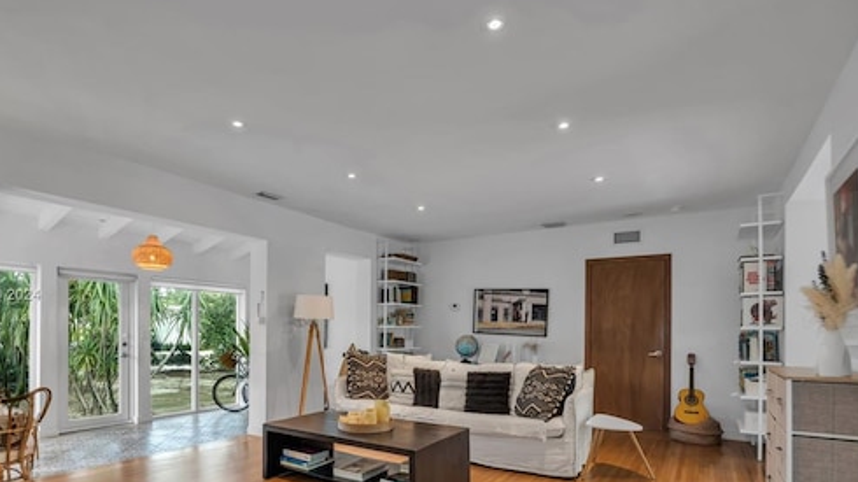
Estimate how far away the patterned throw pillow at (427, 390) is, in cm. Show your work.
Opposite edges: (427, 368), (427, 407)
Real span: about 35.5 cm
Span in the image = 407 - 368 = 39 px
Focal length: about 530 px
Depth = focal length * real span / span in the image = 530 * 35.5 / 39 = 482.4 cm
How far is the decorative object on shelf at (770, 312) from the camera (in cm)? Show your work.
Opposite edges: (740, 310), (783, 310)
Real span: about 37.5 cm
Span in the image = 783 - 740 = 43 px
Depth = focal length * real span / span in the image = 530 * 37.5 / 43 = 462.2 cm
